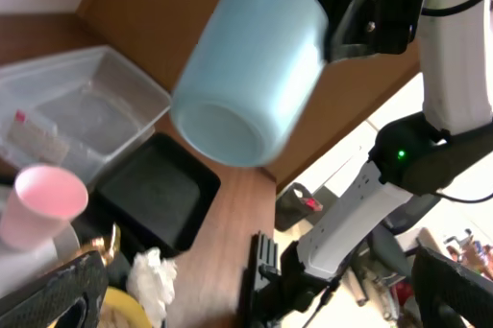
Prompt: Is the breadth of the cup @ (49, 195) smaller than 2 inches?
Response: nope

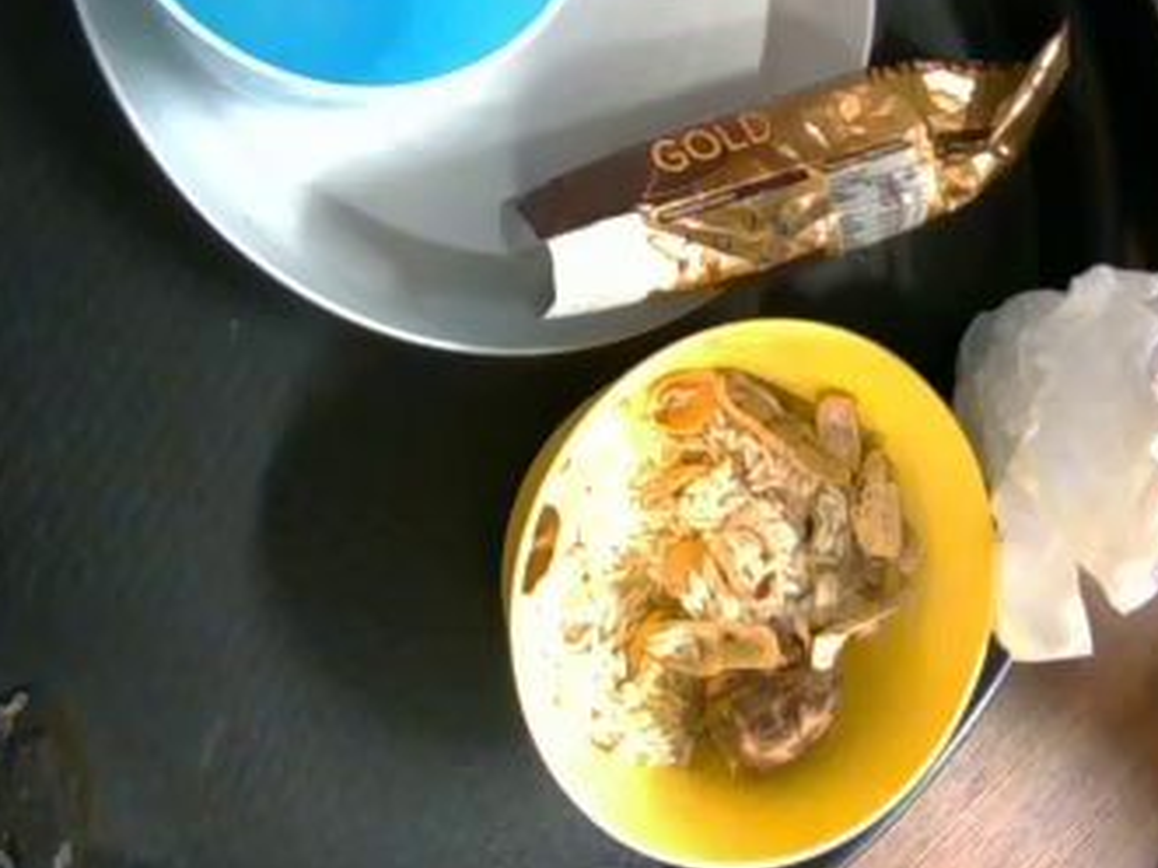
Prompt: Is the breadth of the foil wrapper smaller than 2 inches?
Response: yep

